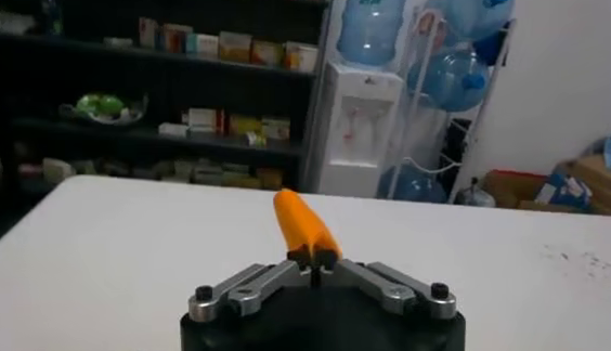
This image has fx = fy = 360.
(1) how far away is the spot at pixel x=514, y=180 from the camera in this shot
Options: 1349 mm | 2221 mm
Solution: 2221 mm
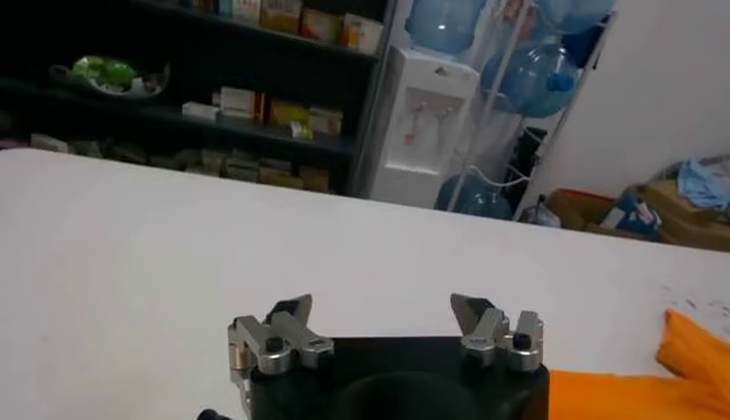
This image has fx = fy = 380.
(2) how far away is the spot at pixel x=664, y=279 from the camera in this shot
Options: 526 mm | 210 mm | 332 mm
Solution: 526 mm
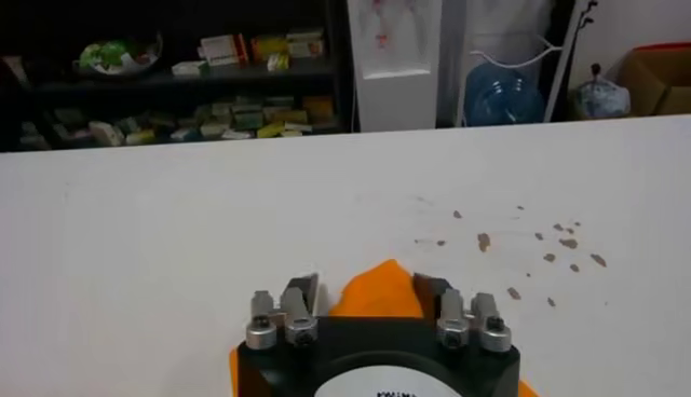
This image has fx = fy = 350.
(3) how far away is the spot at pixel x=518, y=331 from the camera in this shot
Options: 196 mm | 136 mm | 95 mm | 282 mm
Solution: 196 mm
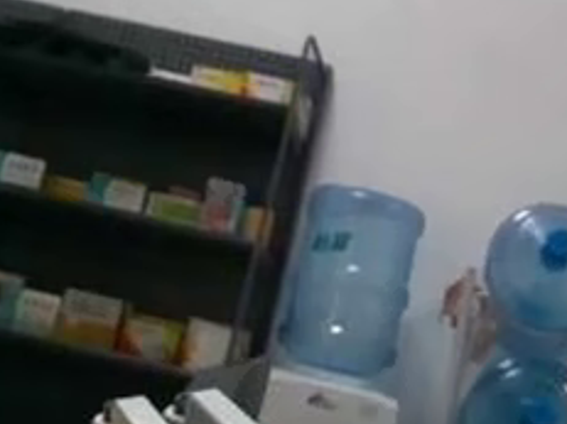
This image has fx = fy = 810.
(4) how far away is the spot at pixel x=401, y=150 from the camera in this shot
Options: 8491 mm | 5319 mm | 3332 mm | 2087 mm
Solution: 2087 mm
